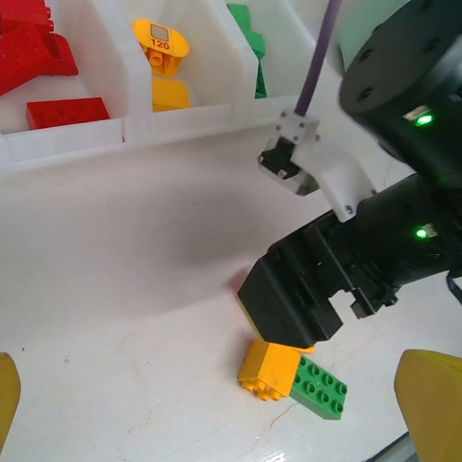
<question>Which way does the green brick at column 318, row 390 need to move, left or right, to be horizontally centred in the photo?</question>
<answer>left</answer>
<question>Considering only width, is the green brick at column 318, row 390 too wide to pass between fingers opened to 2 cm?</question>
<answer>yes</answer>
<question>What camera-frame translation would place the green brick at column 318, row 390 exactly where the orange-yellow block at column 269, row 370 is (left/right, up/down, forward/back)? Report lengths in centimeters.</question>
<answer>left: 4.7 cm, up: 2.7 cm and back: 2.6 cm</answer>
